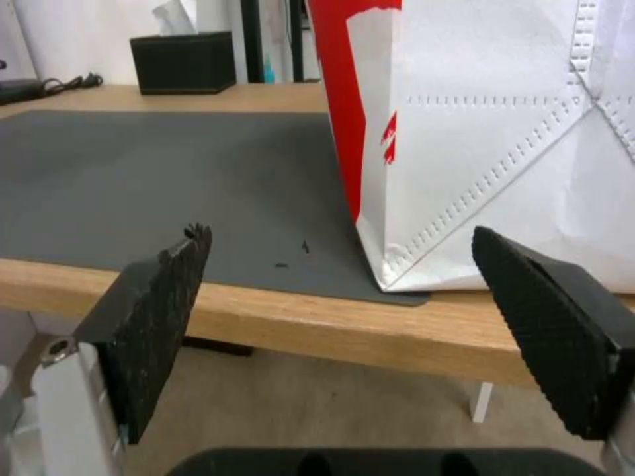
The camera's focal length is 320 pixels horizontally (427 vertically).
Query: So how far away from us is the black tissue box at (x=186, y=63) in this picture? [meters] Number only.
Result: 0.734
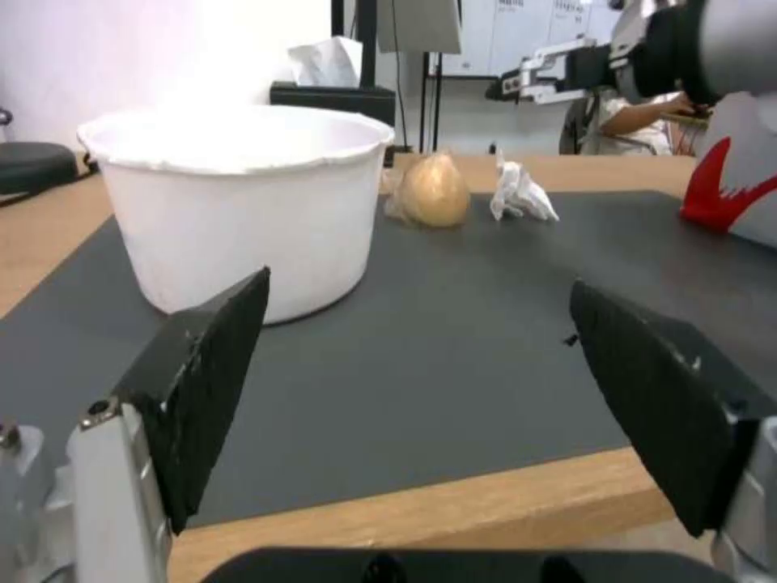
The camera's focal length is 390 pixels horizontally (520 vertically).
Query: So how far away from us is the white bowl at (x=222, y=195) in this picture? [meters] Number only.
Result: 0.237
